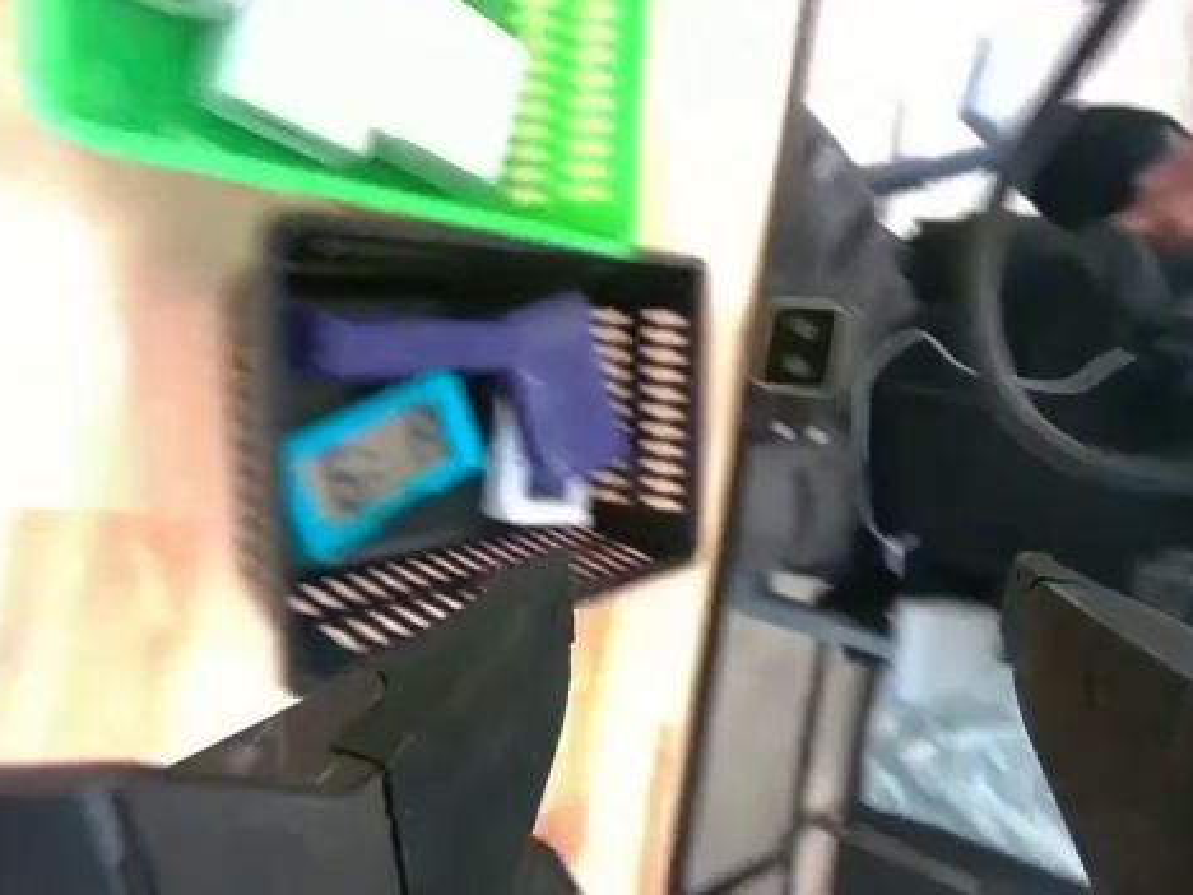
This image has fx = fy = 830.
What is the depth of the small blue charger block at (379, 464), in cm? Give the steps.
Real size ≈ 3.5 cm
Edge pixels: (353, 406), (401, 511)
Size in pixels = √((401 − 353)² + (511 − 406)²) = 115 px
Distance from the camera = focal length × real size / size in pixels = 830 × 3.5 / 115 = 25.3 cm
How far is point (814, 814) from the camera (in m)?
2.175
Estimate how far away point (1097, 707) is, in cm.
8.3
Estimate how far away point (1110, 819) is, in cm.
8.1
